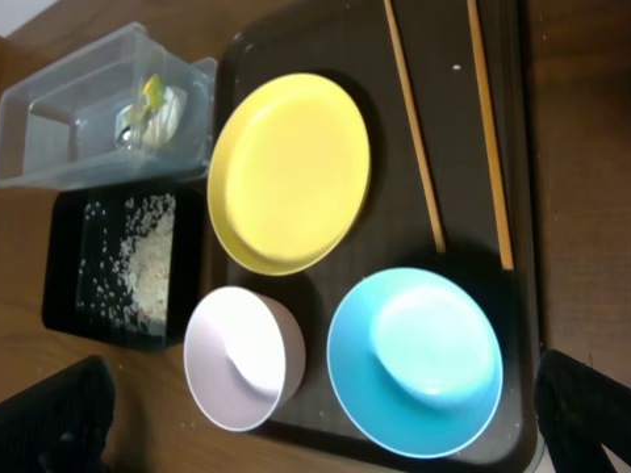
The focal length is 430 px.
required lateral move for the yellow plate located at (289,172)	left
end effector to the yellow plate located at (289,172) axial (inches)	12.6
